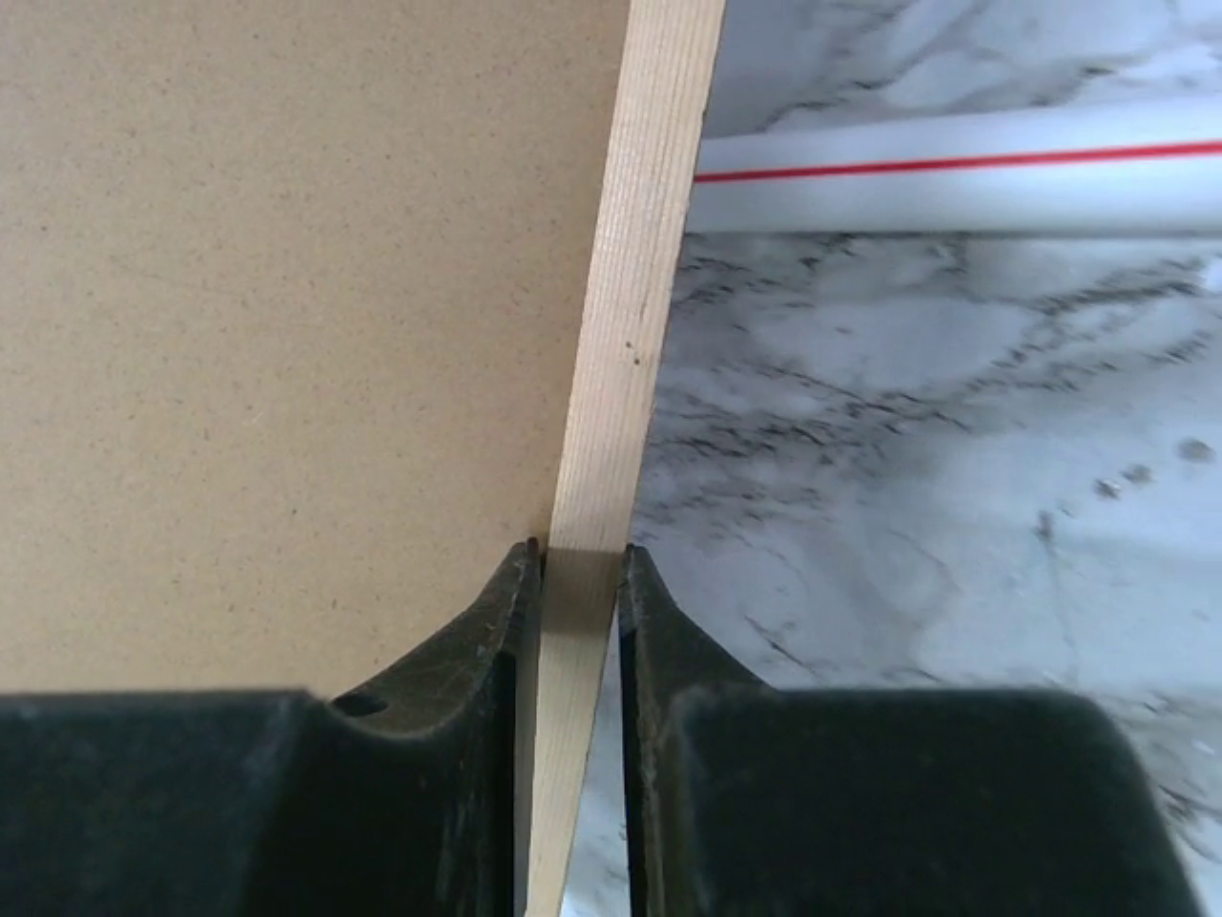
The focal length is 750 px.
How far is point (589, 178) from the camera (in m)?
0.139
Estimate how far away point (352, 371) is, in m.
0.147
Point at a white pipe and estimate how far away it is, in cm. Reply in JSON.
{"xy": [1135, 167], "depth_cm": 14.1}
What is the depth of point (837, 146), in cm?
17.6
